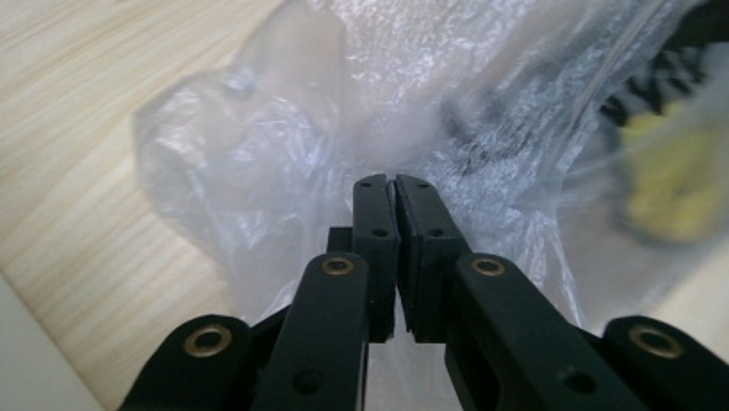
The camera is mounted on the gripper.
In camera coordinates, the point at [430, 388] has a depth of 15 centimetres.
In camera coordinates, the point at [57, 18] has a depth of 20 centimetres.
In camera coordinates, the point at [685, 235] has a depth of 19 centimetres.
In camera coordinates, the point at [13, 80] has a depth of 18 centimetres.
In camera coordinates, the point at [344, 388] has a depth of 5 centimetres.
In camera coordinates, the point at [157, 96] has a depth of 19 centimetres.
